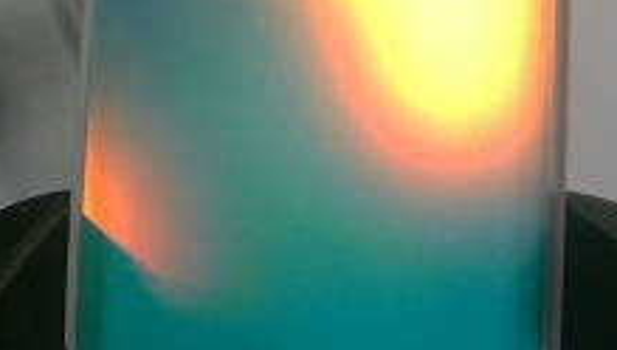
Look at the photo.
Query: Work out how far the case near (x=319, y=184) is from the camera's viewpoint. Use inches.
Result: 3 inches
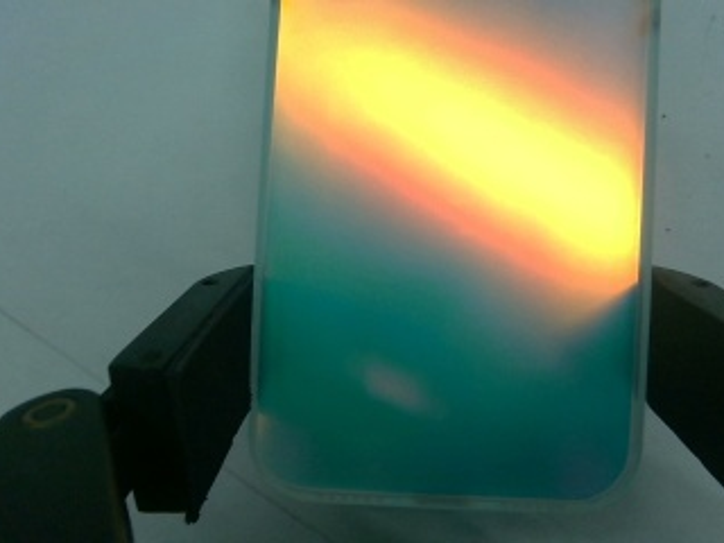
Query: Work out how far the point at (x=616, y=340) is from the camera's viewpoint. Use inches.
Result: 3 inches
